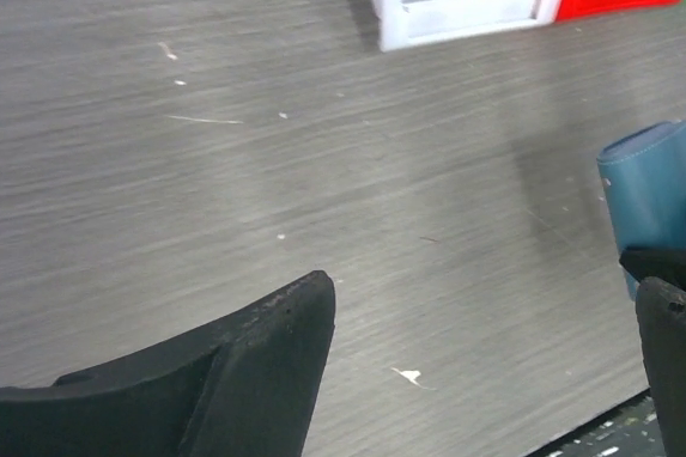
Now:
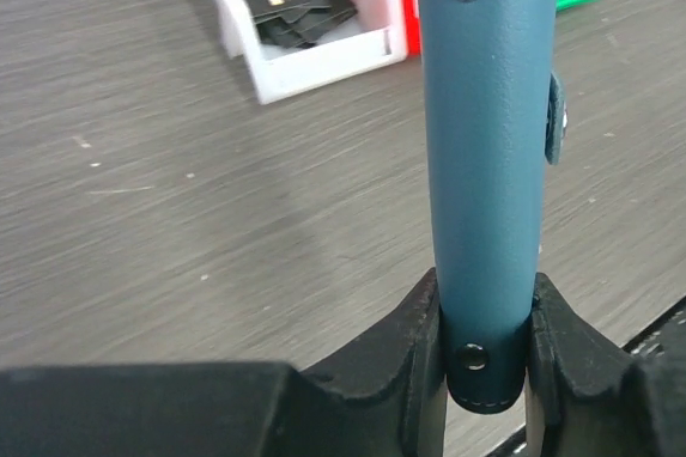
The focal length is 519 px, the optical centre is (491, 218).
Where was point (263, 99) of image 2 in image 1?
[386, 45]
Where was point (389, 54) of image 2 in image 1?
[534, 18]
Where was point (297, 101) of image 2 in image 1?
[415, 46]
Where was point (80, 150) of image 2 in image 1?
[166, 61]
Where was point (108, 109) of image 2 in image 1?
[202, 14]
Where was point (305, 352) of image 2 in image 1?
[371, 334]
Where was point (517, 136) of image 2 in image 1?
moved
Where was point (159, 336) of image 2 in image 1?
[226, 293]
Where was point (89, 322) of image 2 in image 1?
[155, 266]
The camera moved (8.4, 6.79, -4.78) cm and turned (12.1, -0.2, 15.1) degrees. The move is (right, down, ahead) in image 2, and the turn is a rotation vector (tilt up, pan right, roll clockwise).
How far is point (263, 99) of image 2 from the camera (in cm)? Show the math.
In image 1: (386, 45)
Lens distortion: small
With the camera's turn undone = (386, 45) rotated by (-12.1, 0.2, -15.1) degrees = (366, 190)
Parallax in x = 366 - 263 = 103 px
Pixels from centre = 366 - 491 = -125 px
Depth = (focal length * move right - pixels from centre * move ahead) / parallax = (519 * 8.4 - (-125) * (-4.78)) / 103 = (4359.6 - 597.5) / 103 = 3762.1 / 103 = 36.5 cm
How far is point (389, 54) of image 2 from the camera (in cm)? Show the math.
In image 1: (534, 18)
Lens distortion: small
With the camera's turn undone = (534, 18) rotated by (-12.1, 0.2, -15.1) degrees = (497, 131)
Parallax in x = 497 - 389 = 108 px
Pixels from centre = 497 - 491 = 6 px
Depth = (focal length * move right - pixels from centre * move ahead) / parallax = (519 * 8.4 - 6 * (-4.78)) / 108 = (4359.6 - (-28.68)) / 108 = 4388.28 / 108 = 40.6 cm
